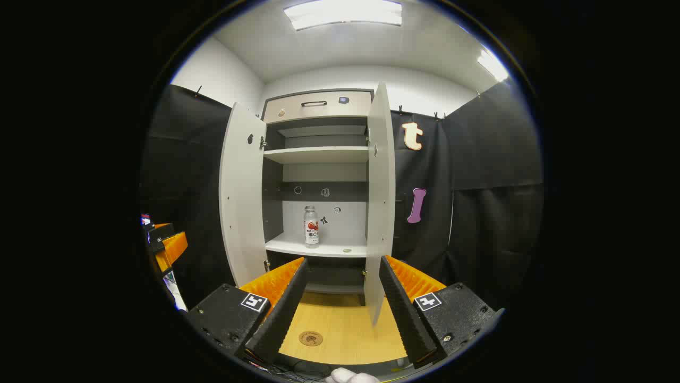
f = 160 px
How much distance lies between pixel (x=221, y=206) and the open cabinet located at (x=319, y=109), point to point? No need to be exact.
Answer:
582 millimeters
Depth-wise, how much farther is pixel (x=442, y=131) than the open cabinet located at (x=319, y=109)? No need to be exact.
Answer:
553 millimeters
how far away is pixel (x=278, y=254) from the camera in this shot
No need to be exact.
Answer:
813 millimeters
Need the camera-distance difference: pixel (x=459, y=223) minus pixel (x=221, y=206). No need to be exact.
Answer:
667 millimeters
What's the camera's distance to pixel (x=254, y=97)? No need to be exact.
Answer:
1125 millimeters
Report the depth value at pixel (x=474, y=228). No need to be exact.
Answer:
887 millimeters
